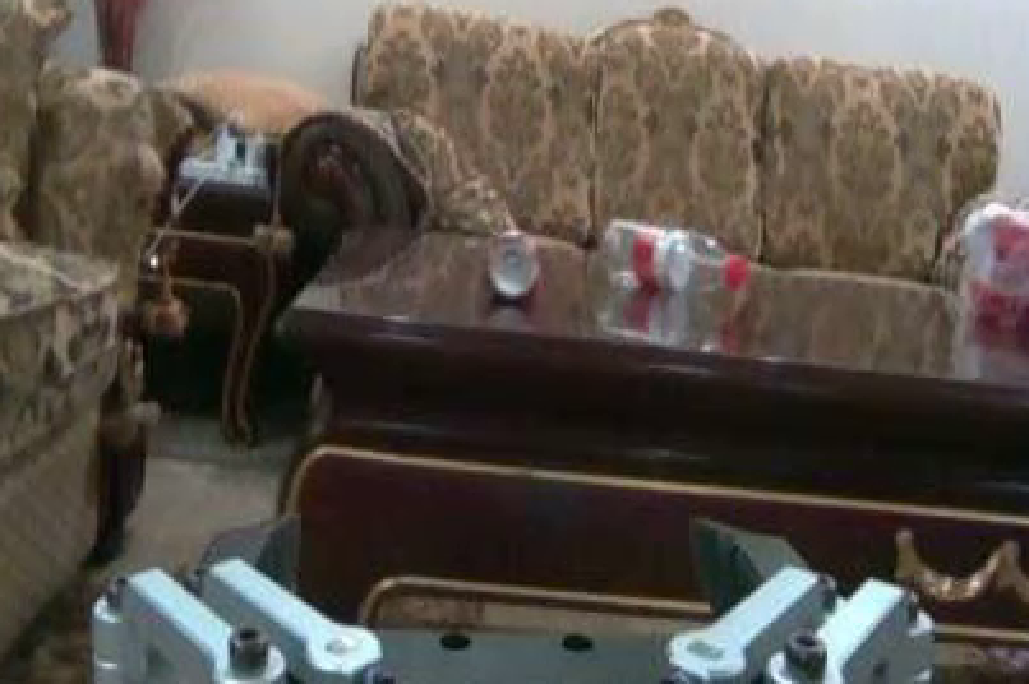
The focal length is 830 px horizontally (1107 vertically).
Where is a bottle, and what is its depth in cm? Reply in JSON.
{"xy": [652, 256], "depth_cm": 115.3}
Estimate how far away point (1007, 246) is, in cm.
122.8
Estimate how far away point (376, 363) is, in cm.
78.4
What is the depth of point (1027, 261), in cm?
120.9
